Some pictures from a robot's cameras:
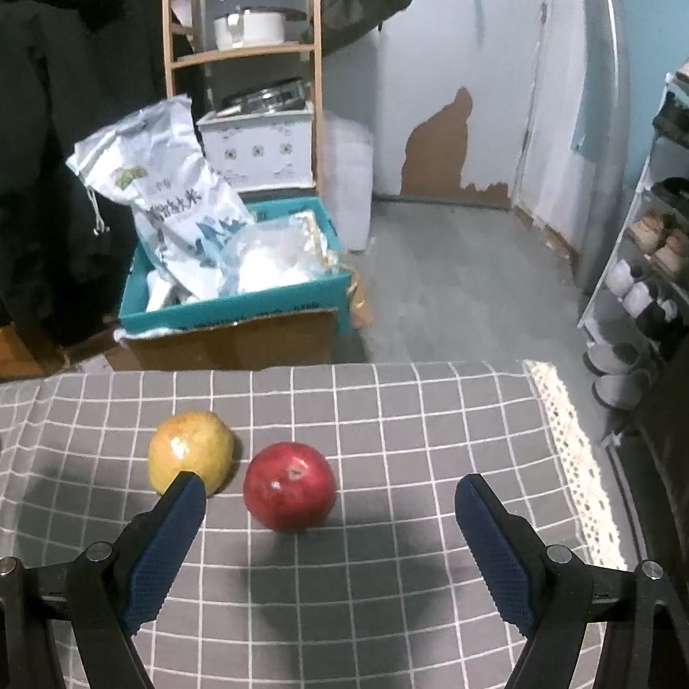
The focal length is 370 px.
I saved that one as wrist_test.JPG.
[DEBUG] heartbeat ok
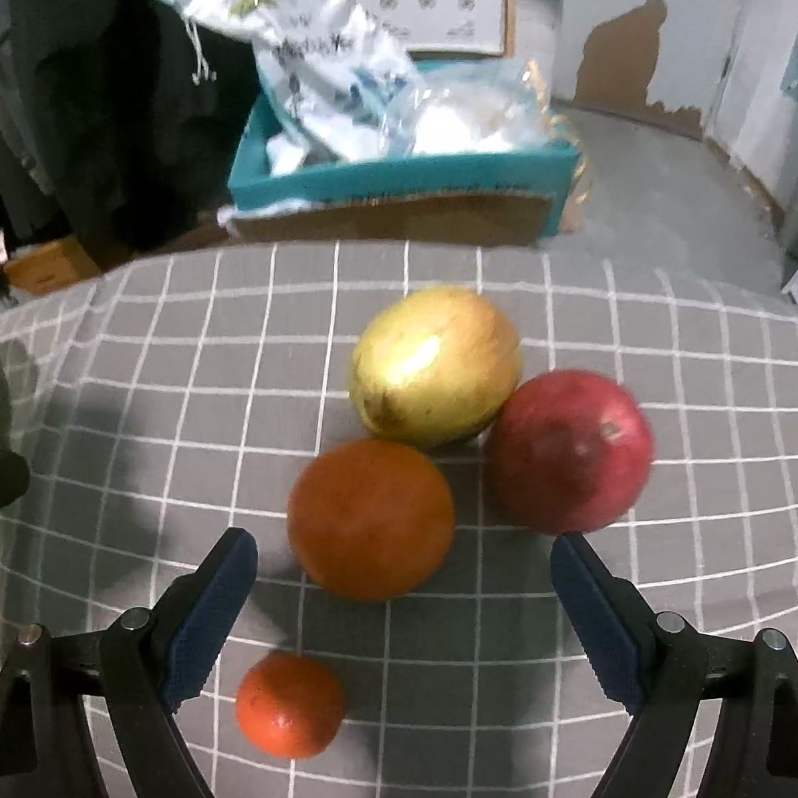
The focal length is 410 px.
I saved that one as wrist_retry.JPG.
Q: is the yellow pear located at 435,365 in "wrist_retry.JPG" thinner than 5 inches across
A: yes
